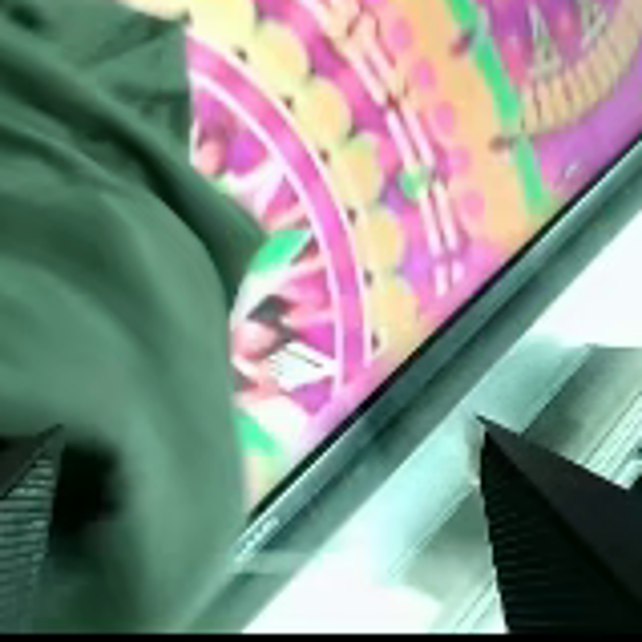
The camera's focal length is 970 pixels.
From the viewpoint of this photo, the surface at (256, 240) is 447 millimetres away.
A straight line from the surface at (131, 434) to the surface at (207, 470) would be 45 millimetres long.
Depth comparison of the surface at (300, 6) and the surface at (26, 329): the farther is the surface at (300, 6).
For the surface at (207, 470) versus the surface at (551, 70), closer to the camera is the surface at (207, 470).
In this image, the surface at (409, 607) is behind the surface at (131, 434) by roughly 110 millimetres.
The distance from the surface at (26, 329) to the surface at (551, 70) is 363 millimetres.
